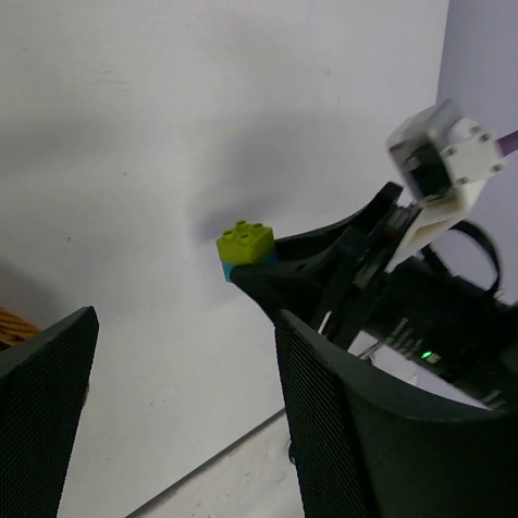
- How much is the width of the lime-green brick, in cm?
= 4.3
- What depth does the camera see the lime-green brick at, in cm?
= 31.0
